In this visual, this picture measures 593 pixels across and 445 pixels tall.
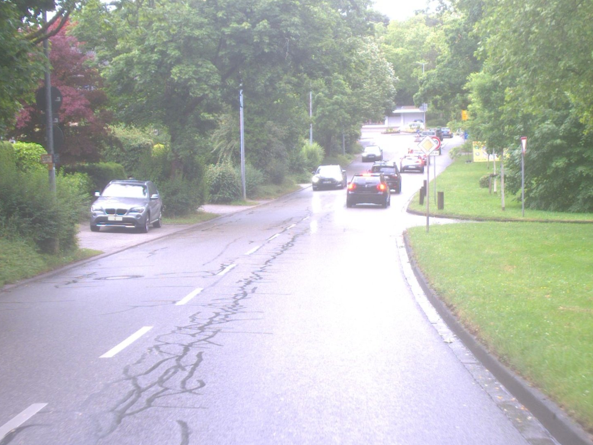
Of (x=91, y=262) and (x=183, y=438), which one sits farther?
(x=91, y=262)

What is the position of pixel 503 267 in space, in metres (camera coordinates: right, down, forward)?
(3.75, 0.80, 25.44)

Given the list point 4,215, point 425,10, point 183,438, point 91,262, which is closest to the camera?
point 183,438

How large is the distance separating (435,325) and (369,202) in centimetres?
4232

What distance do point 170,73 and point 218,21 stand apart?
177 inches

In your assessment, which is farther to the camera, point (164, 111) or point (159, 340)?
point (164, 111)

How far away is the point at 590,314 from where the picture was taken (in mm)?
15336

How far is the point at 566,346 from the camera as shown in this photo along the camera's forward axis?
12.3 metres

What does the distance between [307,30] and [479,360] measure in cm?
3579

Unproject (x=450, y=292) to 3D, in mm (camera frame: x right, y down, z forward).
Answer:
(2210, 1000, 20137)

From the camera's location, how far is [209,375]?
12.1 m

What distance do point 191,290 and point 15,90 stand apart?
827cm

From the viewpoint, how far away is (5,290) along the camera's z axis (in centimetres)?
2356

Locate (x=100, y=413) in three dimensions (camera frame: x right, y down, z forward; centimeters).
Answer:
(-139, 135, 1001)

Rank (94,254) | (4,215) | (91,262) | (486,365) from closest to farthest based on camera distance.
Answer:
(486,365)
(4,215)
(91,262)
(94,254)

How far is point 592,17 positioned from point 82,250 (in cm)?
1656

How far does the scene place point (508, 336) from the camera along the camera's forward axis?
13.3 m

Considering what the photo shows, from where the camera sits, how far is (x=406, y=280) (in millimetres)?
24814

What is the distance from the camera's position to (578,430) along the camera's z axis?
873 cm

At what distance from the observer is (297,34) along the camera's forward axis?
48.5 metres

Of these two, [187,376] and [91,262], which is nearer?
[187,376]

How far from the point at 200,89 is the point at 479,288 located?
3404 cm

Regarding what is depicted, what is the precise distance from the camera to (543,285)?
20553 millimetres
